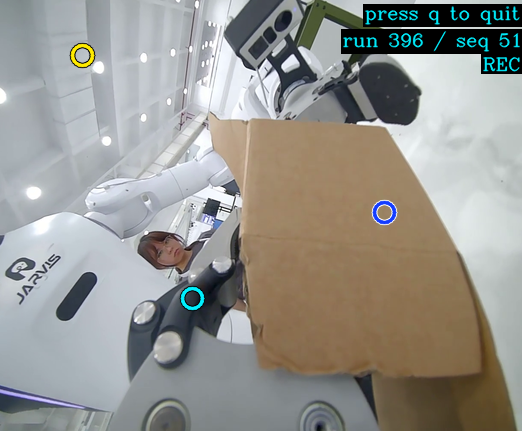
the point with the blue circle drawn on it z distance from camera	75 millimetres
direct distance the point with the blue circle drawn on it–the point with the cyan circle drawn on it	76 millimetres
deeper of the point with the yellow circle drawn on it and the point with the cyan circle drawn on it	The point with the yellow circle drawn on it
